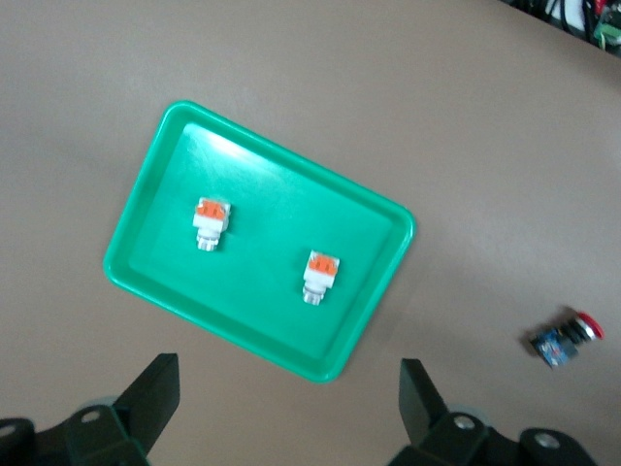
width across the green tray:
13 in
